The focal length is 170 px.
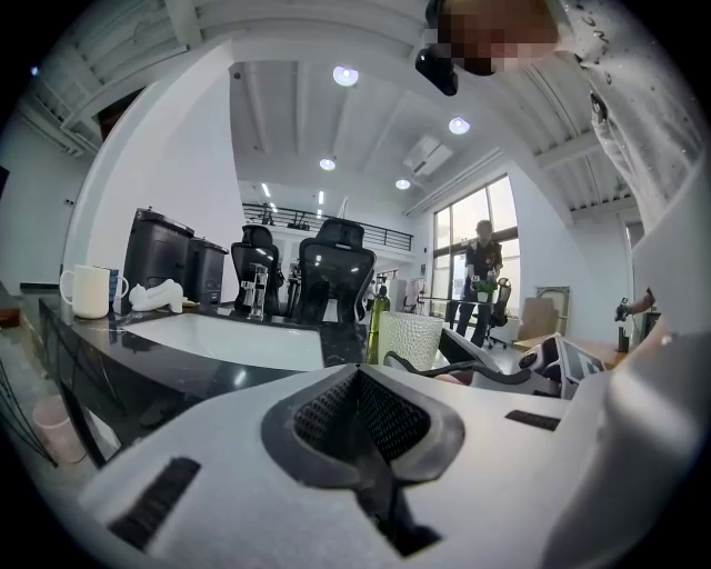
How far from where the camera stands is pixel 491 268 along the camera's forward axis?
1.471 meters

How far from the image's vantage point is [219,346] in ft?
0.978

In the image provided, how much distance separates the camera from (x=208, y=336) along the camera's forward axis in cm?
30.3
